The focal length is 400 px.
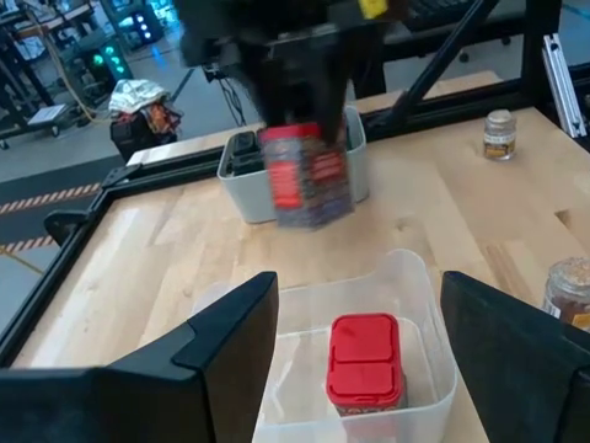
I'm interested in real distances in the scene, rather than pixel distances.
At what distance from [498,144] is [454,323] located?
1.605ft

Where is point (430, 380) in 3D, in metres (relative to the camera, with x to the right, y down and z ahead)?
(0.112, 0.132, 0.320)

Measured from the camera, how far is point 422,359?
0.337 metres

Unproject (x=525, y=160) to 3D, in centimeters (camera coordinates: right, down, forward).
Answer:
(30.6, -8.1, 50.9)

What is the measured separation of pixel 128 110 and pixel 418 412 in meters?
2.793

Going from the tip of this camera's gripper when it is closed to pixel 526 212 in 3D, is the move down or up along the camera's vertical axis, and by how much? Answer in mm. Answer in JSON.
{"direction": "up", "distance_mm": 31}

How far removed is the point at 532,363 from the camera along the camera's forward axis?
64mm

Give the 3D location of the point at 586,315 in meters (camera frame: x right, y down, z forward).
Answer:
(0.235, 0.076, 0.303)

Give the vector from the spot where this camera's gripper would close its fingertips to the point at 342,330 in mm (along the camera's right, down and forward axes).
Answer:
(16, 56, 170)

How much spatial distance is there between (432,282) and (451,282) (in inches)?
12.70

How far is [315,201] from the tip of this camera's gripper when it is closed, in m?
0.211

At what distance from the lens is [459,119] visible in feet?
2.062

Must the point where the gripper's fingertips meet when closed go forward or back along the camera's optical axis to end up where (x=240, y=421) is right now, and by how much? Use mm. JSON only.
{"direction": "back", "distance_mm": 31}

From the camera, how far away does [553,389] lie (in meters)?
0.059

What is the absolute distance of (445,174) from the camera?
1.746ft

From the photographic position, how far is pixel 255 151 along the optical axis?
1.817ft

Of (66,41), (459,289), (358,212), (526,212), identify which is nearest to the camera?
(459,289)

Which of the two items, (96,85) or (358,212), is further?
(96,85)

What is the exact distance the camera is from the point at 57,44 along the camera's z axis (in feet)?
14.111

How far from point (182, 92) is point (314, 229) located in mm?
3909

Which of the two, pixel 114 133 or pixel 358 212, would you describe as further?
pixel 114 133

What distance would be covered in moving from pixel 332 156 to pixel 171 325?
0.875 feet

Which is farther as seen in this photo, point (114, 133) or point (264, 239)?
point (114, 133)

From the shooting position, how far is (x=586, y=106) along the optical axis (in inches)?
24.03

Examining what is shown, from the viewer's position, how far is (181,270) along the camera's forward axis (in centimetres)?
52.1

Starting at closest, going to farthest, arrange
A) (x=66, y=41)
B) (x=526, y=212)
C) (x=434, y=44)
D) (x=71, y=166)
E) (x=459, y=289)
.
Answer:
(x=459, y=289) < (x=526, y=212) < (x=434, y=44) < (x=71, y=166) < (x=66, y=41)
